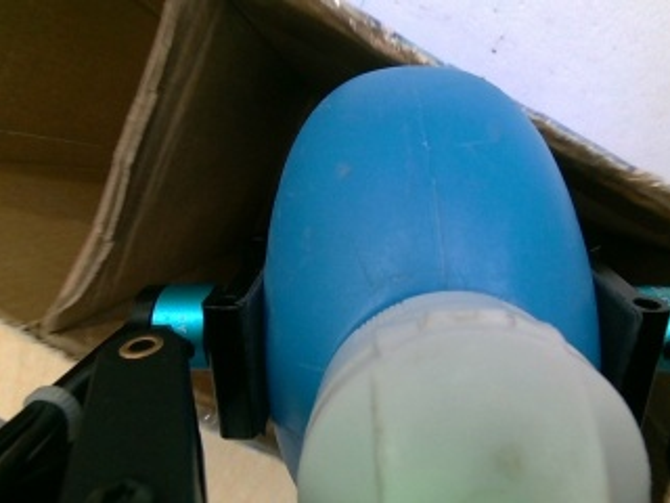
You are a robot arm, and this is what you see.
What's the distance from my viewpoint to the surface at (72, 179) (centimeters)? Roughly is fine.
23 cm

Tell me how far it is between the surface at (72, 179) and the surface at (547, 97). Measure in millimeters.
250 mm

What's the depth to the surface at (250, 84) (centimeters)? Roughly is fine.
15 cm

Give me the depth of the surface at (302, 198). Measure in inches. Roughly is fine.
3 in

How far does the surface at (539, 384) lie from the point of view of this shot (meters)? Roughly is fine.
0.05 m

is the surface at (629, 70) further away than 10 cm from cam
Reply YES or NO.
YES

